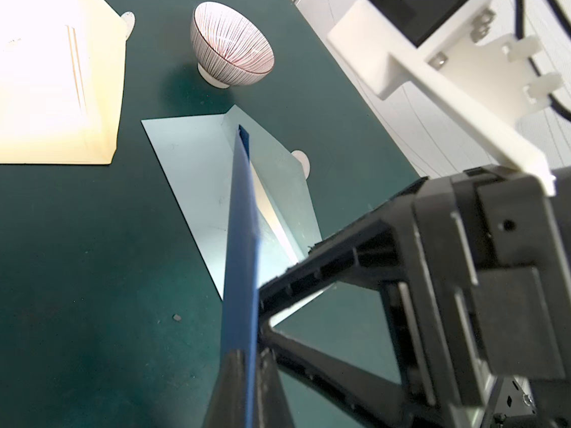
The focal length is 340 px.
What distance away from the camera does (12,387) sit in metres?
0.181

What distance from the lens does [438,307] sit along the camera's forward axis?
0.313 feet

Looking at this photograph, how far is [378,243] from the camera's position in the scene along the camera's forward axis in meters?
0.107

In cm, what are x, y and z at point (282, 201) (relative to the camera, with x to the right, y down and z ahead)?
(-0.5, -1.5, 37.5)

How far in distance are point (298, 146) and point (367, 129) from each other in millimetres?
210

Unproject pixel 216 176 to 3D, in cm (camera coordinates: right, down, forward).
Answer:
(-7.2, -3.8, 34.1)

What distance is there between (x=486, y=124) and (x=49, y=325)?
0.245 meters

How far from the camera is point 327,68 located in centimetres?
64.3

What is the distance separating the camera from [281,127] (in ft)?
1.501

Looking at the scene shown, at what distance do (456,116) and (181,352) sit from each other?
0.727 feet

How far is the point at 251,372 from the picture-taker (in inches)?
3.32

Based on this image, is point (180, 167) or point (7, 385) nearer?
point (7, 385)

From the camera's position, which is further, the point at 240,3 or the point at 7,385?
the point at 240,3

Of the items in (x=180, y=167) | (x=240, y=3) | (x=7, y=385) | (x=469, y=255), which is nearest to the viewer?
(x=469, y=255)

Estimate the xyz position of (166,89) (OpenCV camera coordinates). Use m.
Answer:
(-0.133, -0.130, 0.355)

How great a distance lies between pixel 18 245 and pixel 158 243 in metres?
0.095

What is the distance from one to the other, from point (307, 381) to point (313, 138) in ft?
1.316

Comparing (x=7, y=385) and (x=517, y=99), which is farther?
(x=7, y=385)

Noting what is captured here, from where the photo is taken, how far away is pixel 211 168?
34.1 centimetres

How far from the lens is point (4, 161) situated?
0.223 meters

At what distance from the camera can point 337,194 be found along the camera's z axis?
46.2 cm

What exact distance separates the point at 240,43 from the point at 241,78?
8.2cm

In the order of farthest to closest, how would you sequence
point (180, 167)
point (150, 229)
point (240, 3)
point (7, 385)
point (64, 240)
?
point (240, 3) → point (180, 167) → point (150, 229) → point (64, 240) → point (7, 385)
